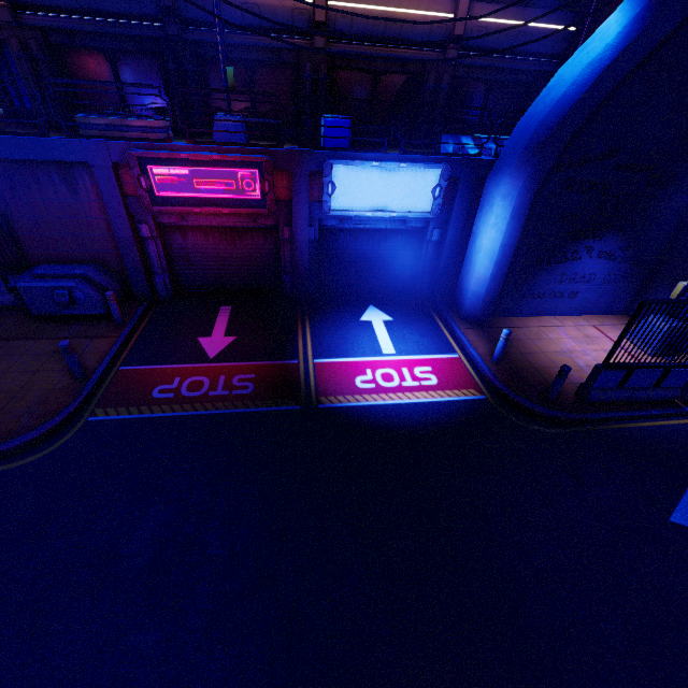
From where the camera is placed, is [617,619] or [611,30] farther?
[611,30]

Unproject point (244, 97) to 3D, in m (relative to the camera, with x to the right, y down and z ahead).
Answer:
(-4.04, -10.02, 13.98)

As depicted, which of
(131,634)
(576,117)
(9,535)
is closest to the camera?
(131,634)

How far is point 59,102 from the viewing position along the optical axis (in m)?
13.0

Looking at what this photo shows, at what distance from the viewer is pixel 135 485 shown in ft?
21.2

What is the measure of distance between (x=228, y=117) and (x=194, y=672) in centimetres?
1202

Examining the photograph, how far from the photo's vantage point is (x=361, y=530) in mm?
6020

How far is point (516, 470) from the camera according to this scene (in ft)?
23.6

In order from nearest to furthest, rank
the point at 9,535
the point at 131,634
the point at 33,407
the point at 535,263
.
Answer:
1. the point at 131,634
2. the point at 9,535
3. the point at 33,407
4. the point at 535,263

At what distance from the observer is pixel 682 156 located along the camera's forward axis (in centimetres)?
955

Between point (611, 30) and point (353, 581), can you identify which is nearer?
point (353, 581)

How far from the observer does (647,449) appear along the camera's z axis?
7.84 meters

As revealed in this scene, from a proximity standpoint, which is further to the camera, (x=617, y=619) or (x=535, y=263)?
(x=535, y=263)

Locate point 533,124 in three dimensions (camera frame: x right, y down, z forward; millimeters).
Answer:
(4822, -5587, 8742)

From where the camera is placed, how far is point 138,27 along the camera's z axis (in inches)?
462

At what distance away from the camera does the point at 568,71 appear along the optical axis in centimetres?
843

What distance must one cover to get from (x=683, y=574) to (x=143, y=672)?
27.4 feet

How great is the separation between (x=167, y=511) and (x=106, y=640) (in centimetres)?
179

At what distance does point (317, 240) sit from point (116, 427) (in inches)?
324

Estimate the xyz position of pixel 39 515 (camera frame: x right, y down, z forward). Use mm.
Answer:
(-5243, 2950, 5918)

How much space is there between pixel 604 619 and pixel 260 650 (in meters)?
5.06

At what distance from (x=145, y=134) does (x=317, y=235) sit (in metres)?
5.45

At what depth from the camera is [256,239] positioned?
1183cm
